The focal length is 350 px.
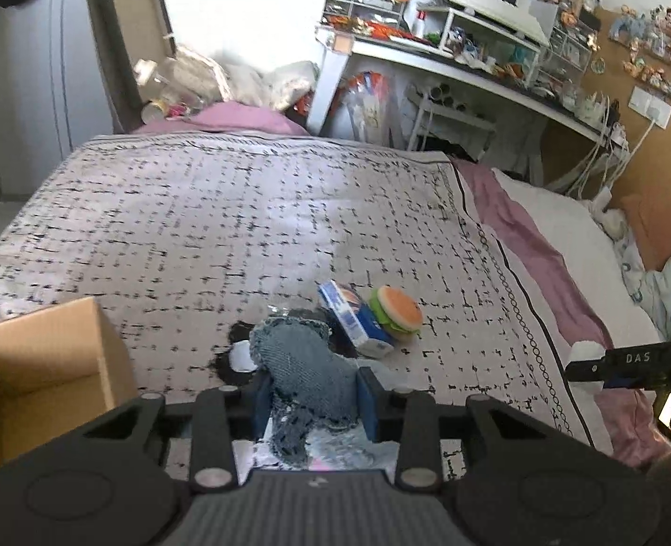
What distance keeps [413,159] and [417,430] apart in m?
0.685

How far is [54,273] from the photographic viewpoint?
12.58 inches

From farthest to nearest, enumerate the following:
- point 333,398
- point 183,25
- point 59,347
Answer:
point 183,25 > point 59,347 > point 333,398

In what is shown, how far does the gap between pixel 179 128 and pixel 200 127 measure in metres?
0.046

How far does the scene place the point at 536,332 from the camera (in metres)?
0.404

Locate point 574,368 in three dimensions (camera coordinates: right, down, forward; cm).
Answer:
(19.3, 7.3, 22.8)

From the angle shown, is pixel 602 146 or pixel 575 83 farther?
pixel 575 83

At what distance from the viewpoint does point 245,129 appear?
676mm

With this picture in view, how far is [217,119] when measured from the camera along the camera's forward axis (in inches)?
27.09

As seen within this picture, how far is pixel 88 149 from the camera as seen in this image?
0.526 m

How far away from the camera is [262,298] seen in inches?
13.67

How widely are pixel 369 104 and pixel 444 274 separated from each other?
0.719 metres

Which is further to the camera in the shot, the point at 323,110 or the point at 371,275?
the point at 323,110

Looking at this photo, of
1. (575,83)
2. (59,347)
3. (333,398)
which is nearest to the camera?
(333,398)

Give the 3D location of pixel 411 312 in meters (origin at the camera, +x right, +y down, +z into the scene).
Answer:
(0.073, 0.037, 0.330)

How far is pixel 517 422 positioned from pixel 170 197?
1.643ft

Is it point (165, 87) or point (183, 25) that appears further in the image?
point (183, 25)

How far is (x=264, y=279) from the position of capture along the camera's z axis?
1.205 feet

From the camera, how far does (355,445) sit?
197 millimetres

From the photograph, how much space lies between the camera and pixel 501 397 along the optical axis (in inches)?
12.51

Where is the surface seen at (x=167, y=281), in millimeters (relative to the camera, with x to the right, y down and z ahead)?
(-181, 7, 350)

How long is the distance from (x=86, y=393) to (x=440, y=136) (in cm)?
130.4

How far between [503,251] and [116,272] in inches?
21.31
